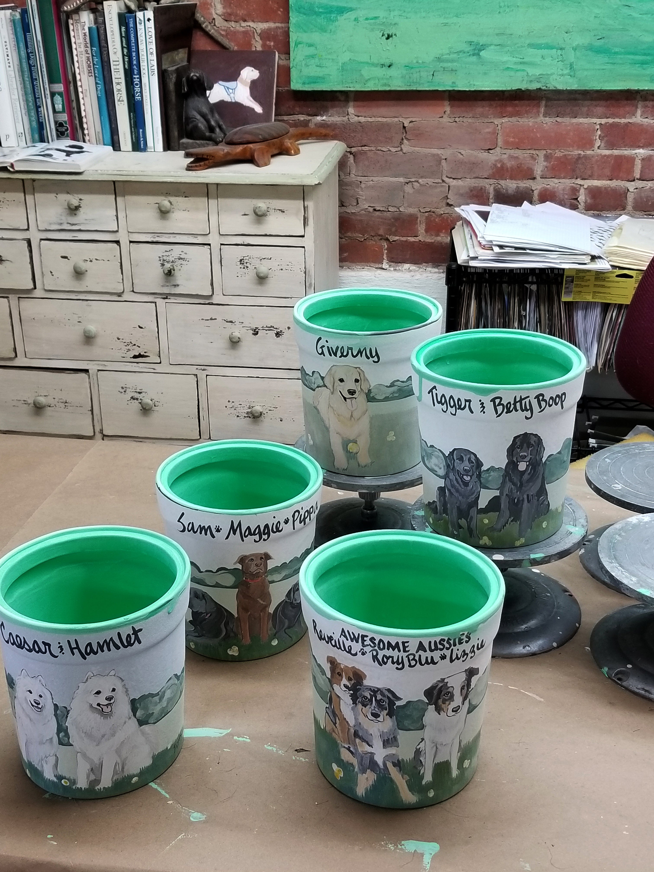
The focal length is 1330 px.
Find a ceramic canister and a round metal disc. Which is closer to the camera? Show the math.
Ceramic canister: at (399, 661), depth ≈ 109.2 cm
Round metal disc: at (528, 552), depth ≈ 132.0 cm
Comparison: 109.2 < 132.0
Closer to the camera: ceramic canister
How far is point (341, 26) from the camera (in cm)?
296.9
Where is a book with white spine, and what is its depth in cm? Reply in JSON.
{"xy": [153, 79], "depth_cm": 287.9}
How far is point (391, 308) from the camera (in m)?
1.55
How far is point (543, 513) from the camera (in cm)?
133.3
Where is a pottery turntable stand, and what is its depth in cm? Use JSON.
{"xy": [533, 589], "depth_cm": 143.1}
